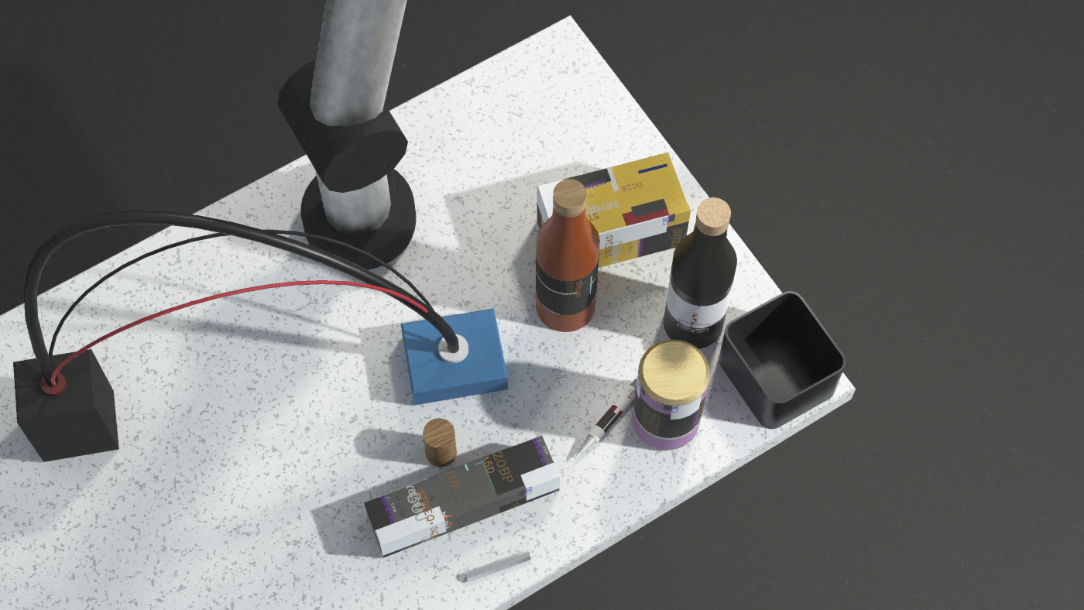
Estimate the camera's range to the point at (x=772, y=348).
A. 182 cm
B. 114 cm
A. 182 cm
I'd like the distance from the camera to the point at (x=706, y=67).
A. 279 cm
B. 188 cm
C. 126 cm
A. 279 cm
Give the depth of the bottle at (x=701, y=278) relative to the camera.
A. 169 cm
B. 85 cm
C. 333 cm
A. 169 cm
what's the real distance the point at (x=1075, y=410) to the cylinder at (x=440, y=442)
A. 118 cm
B. 213 cm
C. 383 cm
D. 689 cm
A. 118 cm
